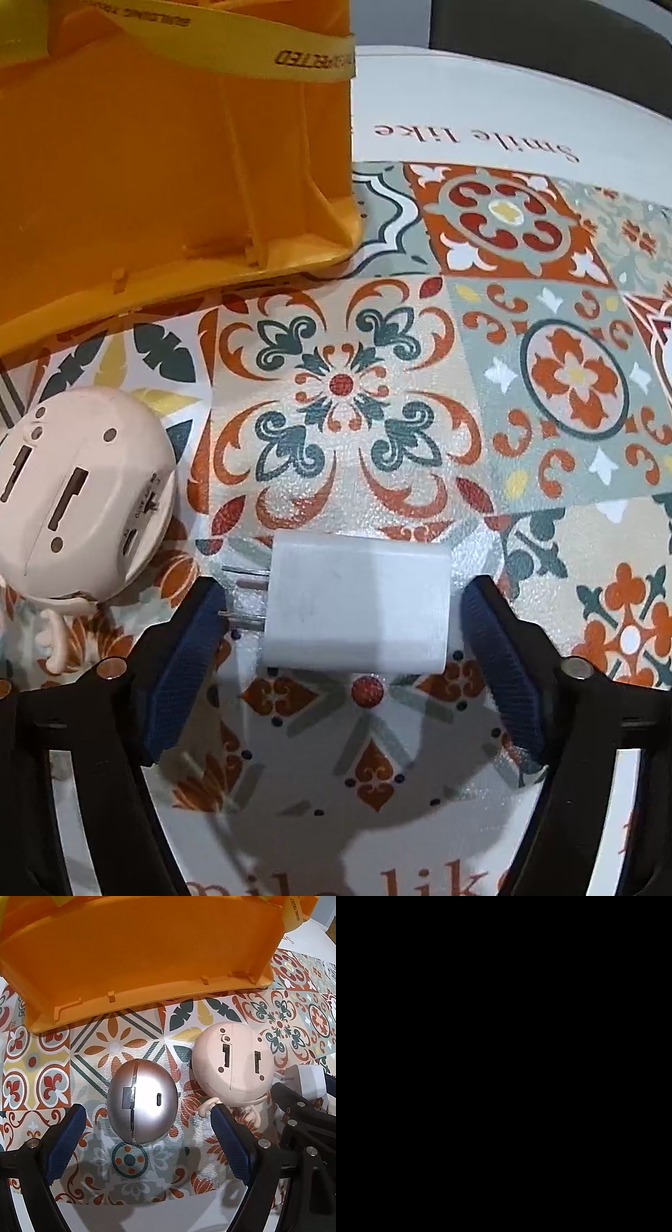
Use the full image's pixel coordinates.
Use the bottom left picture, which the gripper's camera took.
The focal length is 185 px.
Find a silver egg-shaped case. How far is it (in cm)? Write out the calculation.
Pixel: (142, 1100)
Edges: (107, 1101), (178, 1101)
Size in pixels = 178 - 107 = 71 px
Physical size ≈ 5.1 cm
Depth = focal length * physical size / size in pixels = 185 * 5.1 / 71 = 13.3 cm
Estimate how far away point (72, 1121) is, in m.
0.096
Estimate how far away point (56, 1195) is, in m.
0.121
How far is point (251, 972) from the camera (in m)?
0.167
